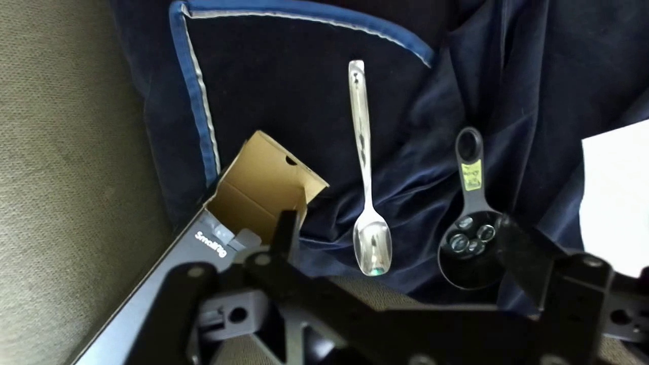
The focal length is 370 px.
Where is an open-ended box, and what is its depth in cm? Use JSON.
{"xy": [258, 188], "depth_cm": 37.0}
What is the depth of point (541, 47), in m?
0.31
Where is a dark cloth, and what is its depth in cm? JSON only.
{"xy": [294, 96], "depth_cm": 35.4}
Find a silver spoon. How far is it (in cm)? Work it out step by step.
Pixel: (366, 167)
Edges: (352, 60), (376, 276)
Apparent size = √((376 − 352)² + (276 − 60)²) = 217 px
True size ≈ 20.5 cm
Depth = focal length × true size ÷ apparent size = 370 × 20.5 ÷ 217 = 35.0 cm
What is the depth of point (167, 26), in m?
0.36
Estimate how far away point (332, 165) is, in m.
0.37
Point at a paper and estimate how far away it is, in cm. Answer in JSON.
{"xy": [613, 197], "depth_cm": 31.1}
